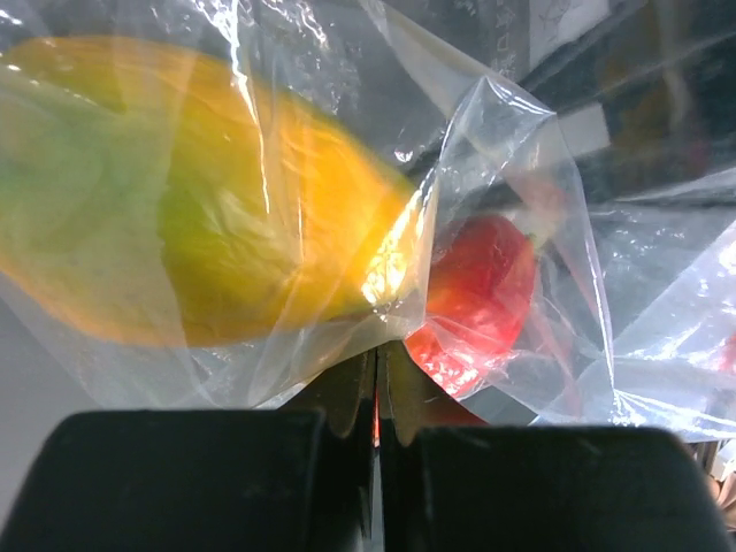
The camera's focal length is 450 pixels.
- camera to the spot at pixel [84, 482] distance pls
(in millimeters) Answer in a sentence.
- The estimated depth of the spot at pixel [84, 482] from the camera is 31 millimeters.
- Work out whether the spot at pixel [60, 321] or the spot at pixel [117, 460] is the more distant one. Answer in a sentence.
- Between the spot at pixel [60, 321] and the spot at pixel [117, 460], the more distant from the lens is the spot at pixel [60, 321].
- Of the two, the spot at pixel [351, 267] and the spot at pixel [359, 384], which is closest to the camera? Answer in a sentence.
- Between the spot at pixel [359, 384] and the spot at pixel [351, 267], the nearer to the camera turns out to be the spot at pixel [359, 384].
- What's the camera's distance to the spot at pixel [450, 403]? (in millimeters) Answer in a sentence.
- The z-distance from the camera to the spot at pixel [450, 403] is 87 millimeters.
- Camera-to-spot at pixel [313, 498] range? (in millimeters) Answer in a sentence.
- The depth at the spot at pixel [313, 498] is 36 millimeters.
